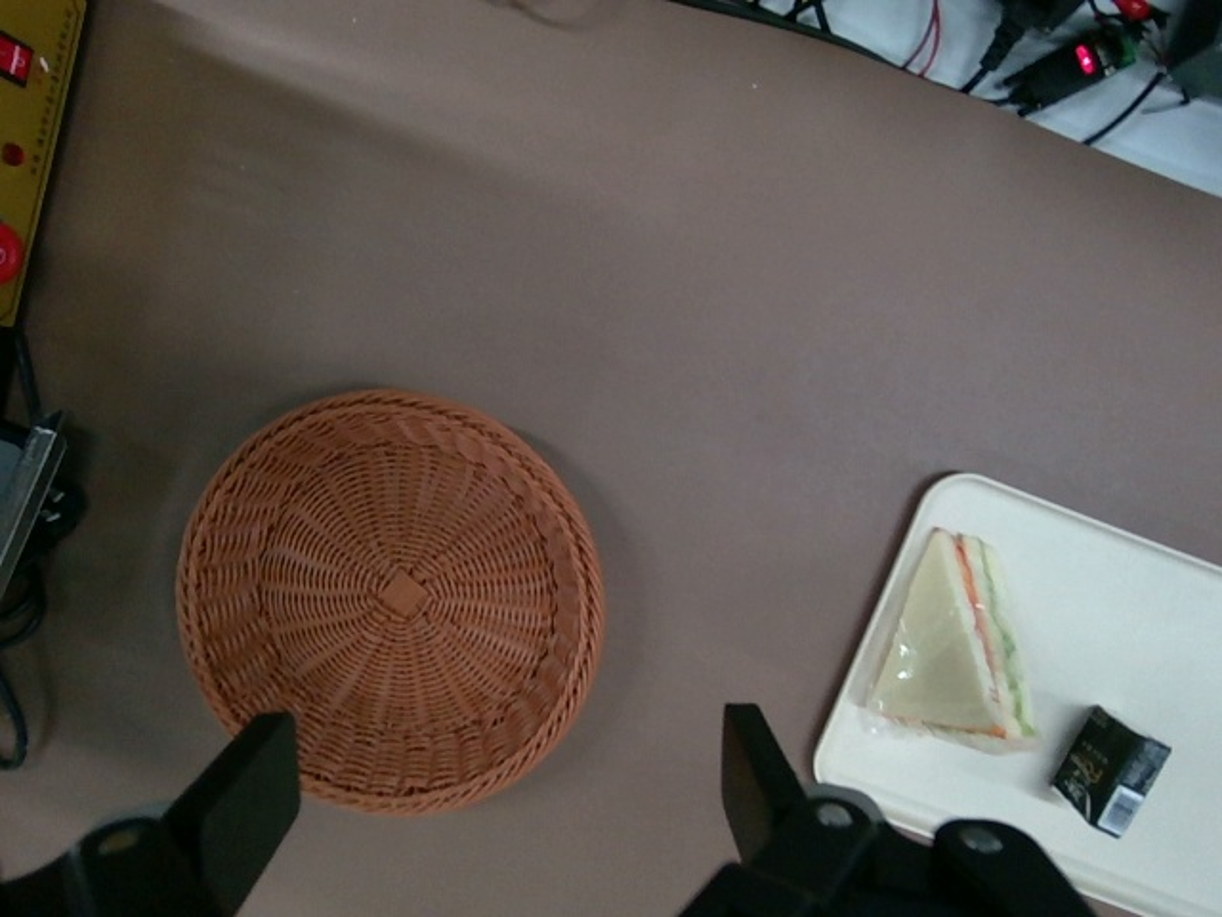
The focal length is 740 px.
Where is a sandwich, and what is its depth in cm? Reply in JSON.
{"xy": [951, 679], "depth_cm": 54.0}
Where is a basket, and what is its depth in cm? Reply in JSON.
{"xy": [392, 581], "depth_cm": 54.4}
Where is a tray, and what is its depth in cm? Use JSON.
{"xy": [1117, 612], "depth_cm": 53.6}
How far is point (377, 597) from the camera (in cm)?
54.6
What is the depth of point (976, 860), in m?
0.09
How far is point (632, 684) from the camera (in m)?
0.55
